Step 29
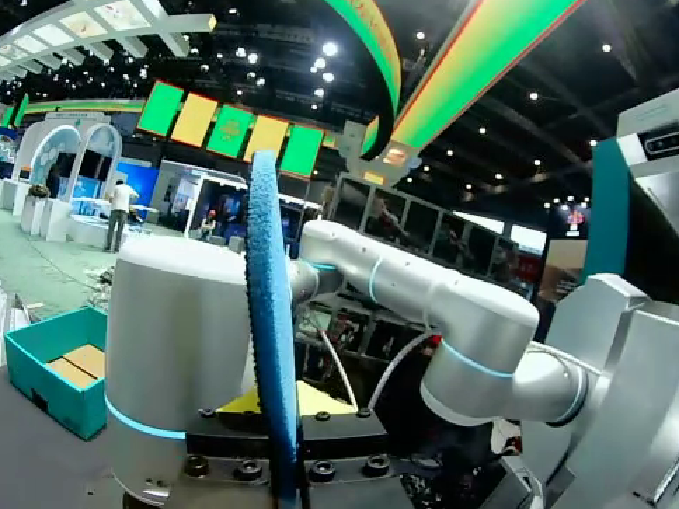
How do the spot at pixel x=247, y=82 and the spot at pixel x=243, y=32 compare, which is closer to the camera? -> The spot at pixel x=243, y=32.
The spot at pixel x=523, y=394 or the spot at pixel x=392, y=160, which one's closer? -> The spot at pixel x=523, y=394.
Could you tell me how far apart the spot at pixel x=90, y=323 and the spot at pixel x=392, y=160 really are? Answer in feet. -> 24 feet.
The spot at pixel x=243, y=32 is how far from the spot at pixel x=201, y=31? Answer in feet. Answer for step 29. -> 3 feet.
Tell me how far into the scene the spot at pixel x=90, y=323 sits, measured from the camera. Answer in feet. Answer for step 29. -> 2 feet.
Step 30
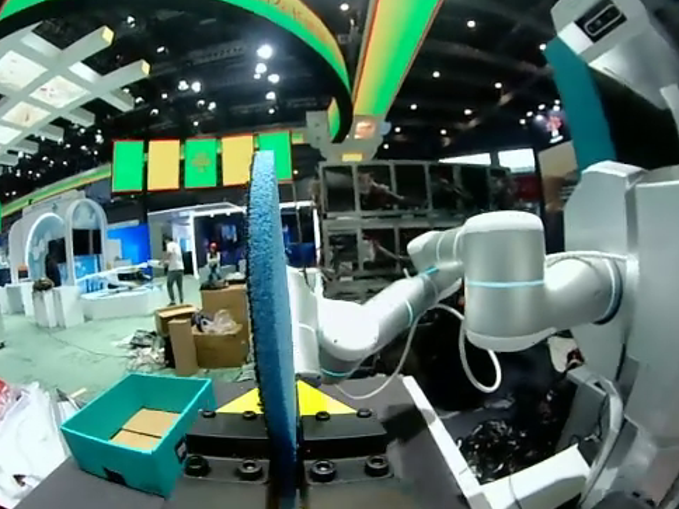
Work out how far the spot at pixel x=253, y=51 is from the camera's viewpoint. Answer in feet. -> 15 feet.
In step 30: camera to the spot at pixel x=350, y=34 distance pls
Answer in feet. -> 15 feet.
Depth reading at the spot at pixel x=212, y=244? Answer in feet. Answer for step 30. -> 22 feet.
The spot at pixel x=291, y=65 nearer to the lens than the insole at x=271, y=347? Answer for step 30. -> No.
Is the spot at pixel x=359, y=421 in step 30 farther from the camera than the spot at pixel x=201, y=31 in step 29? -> No.
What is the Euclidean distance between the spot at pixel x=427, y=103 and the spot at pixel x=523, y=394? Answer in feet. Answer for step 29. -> 20 feet.
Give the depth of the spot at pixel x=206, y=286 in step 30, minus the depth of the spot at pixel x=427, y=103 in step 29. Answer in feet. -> -7 feet.
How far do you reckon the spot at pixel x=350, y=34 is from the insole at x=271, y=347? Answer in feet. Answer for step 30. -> 21 feet.
